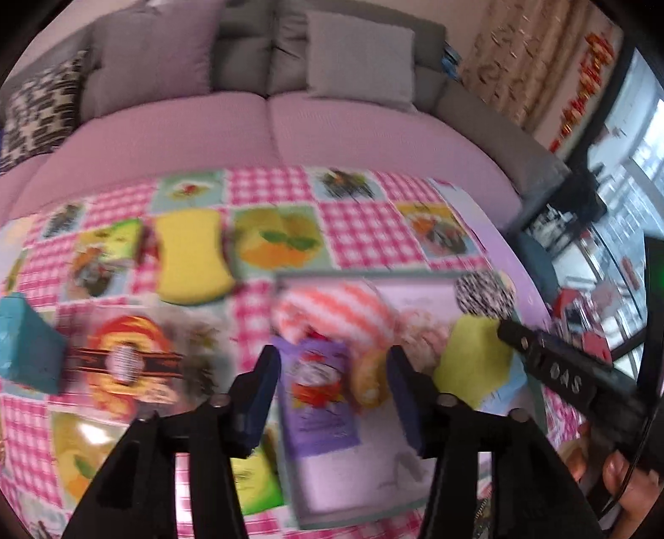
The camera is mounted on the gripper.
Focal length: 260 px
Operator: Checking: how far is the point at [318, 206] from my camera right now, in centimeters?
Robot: 36.3 cm
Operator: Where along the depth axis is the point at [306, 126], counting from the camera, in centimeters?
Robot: 58.0 cm
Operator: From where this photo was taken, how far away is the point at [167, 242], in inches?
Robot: 8.6 in
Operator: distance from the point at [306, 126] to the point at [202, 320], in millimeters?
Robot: 544 mm
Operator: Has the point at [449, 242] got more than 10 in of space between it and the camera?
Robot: Yes
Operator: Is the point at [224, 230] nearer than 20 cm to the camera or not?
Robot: No
